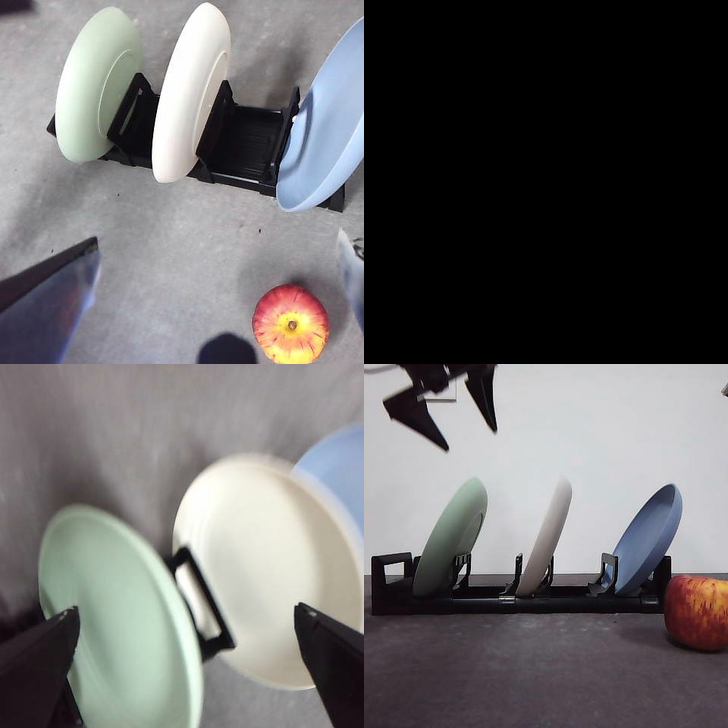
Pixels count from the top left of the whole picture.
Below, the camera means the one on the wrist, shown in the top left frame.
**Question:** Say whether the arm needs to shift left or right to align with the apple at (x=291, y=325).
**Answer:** Right.

